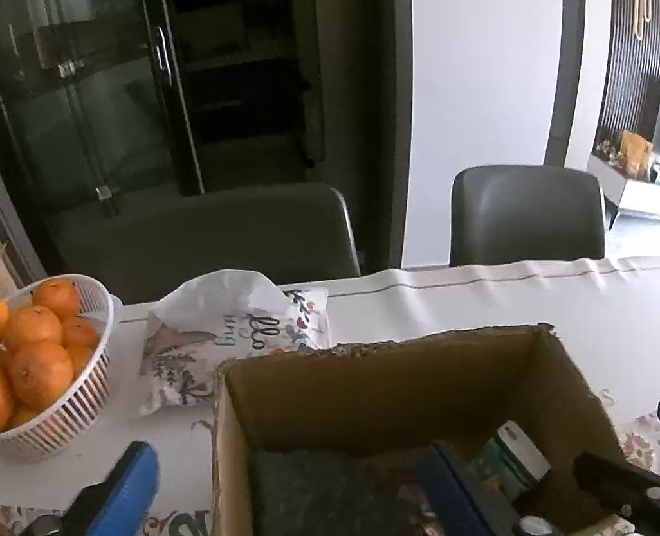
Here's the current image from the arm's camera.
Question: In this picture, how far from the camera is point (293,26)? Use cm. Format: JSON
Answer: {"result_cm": 124.3}

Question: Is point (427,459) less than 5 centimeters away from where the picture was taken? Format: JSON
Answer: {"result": false}

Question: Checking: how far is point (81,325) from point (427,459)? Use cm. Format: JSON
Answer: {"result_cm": 44.7}

